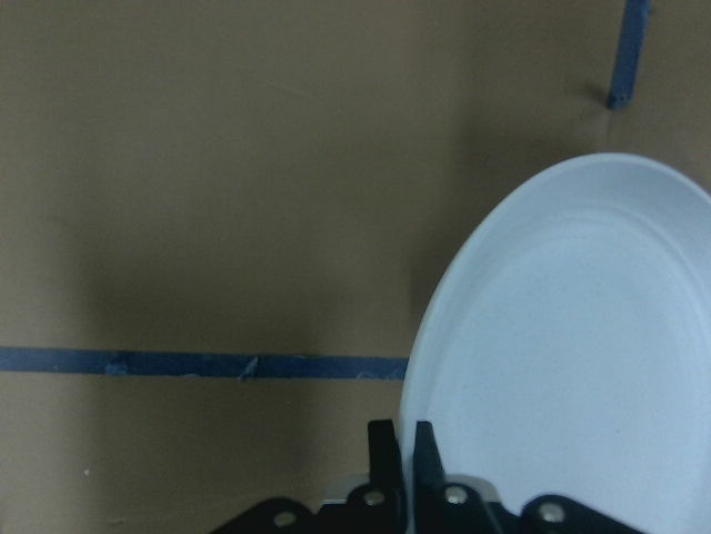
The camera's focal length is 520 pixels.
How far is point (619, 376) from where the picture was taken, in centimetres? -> around 22.1 centimetres
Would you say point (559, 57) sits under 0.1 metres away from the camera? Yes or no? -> no
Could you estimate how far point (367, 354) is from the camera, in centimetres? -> around 21.5 centimetres
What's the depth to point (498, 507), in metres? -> around 0.116 metres
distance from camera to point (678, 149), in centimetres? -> around 21.1 centimetres
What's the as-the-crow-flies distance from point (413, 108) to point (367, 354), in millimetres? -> around 100 millimetres
